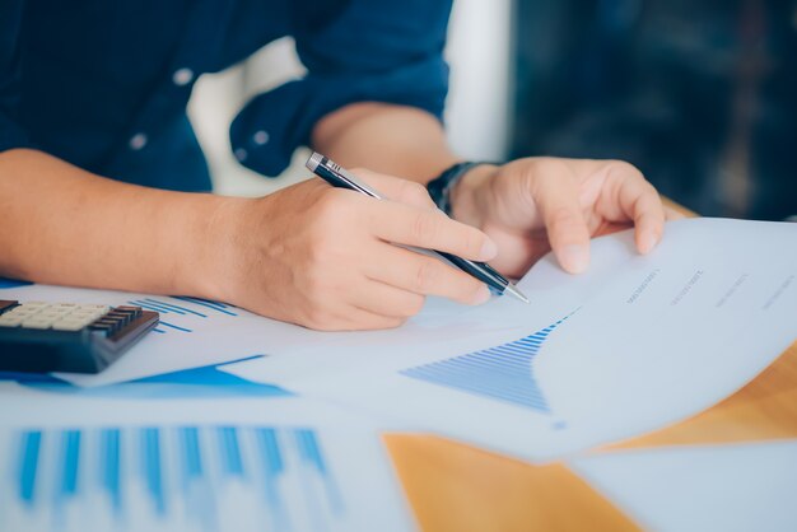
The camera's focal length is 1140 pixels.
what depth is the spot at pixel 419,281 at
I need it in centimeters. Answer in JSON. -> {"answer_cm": 54.9}
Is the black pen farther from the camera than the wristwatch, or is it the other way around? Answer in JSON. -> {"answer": "wristwatch"}
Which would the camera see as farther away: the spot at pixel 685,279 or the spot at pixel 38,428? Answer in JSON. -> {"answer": "spot at pixel 685,279"}
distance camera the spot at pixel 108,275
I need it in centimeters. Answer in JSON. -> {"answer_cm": 59.0}
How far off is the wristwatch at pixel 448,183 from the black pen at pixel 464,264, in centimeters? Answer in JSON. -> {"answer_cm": 13.9}
